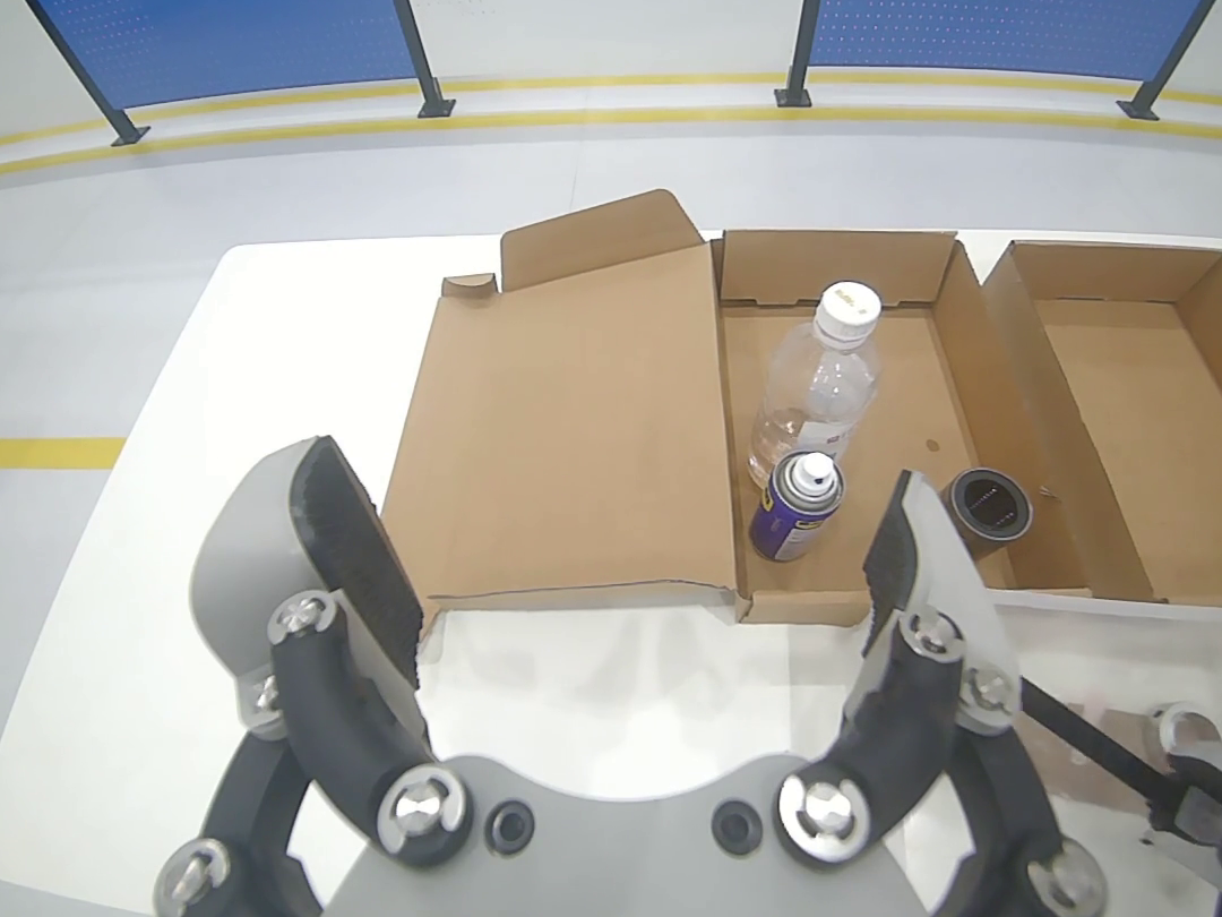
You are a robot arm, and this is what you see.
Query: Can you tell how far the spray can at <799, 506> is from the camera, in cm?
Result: 31.5
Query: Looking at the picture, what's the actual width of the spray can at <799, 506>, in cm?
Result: 3.9
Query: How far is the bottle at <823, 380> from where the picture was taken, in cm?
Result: 30.2
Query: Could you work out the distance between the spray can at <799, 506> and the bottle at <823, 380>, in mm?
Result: 73
